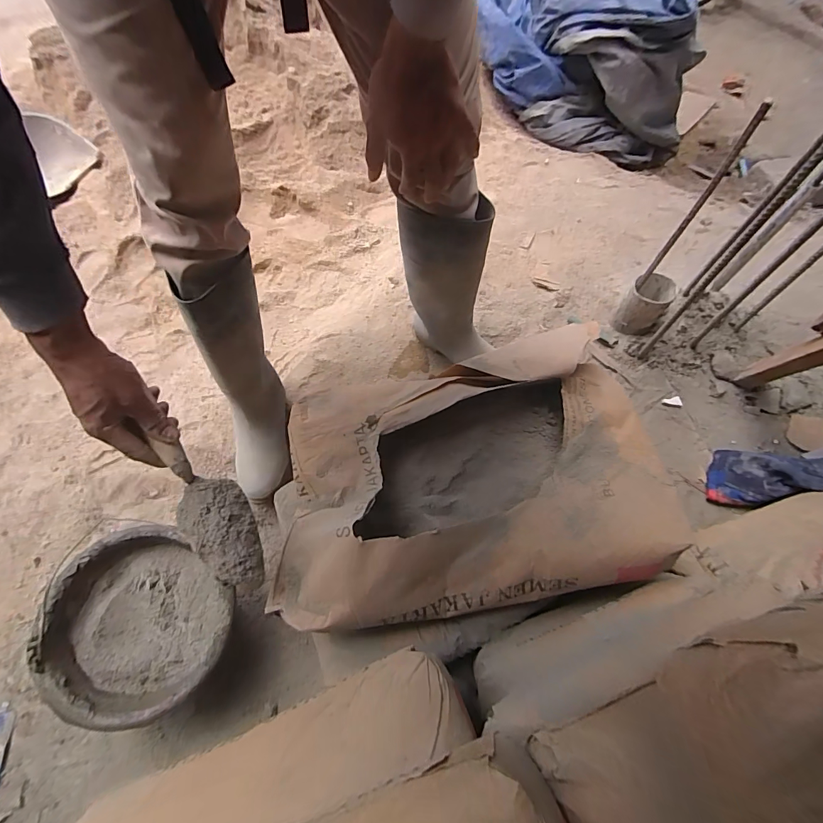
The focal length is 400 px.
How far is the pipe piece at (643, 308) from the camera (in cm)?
89.9
